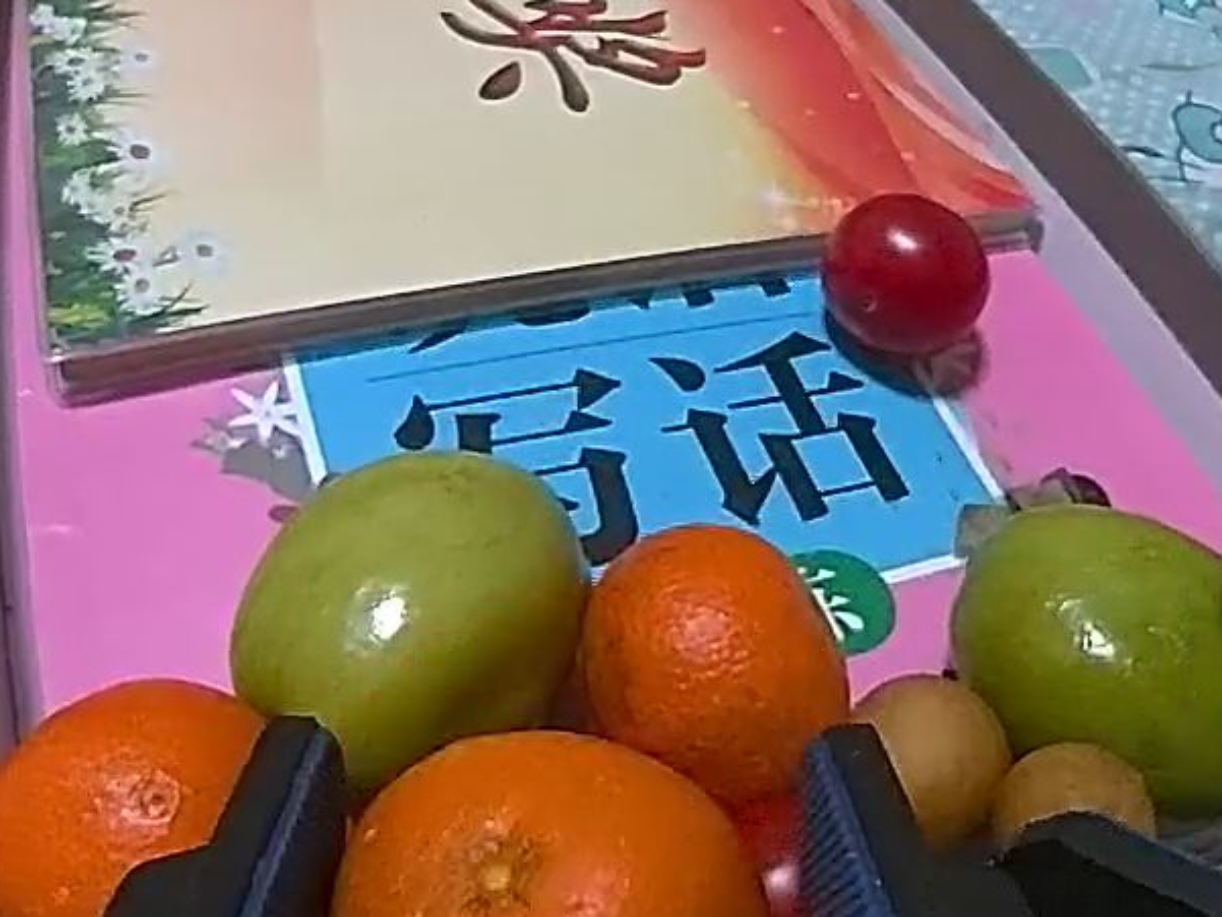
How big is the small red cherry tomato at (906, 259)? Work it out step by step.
Physical size ≈ 3.1 cm
Edge pixels: (906, 194), (906, 364)
Apparent size = 364 - 194 = 170 px
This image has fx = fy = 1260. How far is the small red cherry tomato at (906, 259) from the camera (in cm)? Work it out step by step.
Depth = focal length * physical size / apparent size = 1260 * 3.1 / 170 = 23.0 cm
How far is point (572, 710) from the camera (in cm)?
15.2
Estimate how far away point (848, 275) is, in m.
0.220
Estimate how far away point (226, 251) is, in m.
0.211
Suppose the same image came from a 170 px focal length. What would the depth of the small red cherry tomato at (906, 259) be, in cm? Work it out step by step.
Depth = focal length * physical size / apparent size = 170 * 3.1 / 170 = 3.1 cm
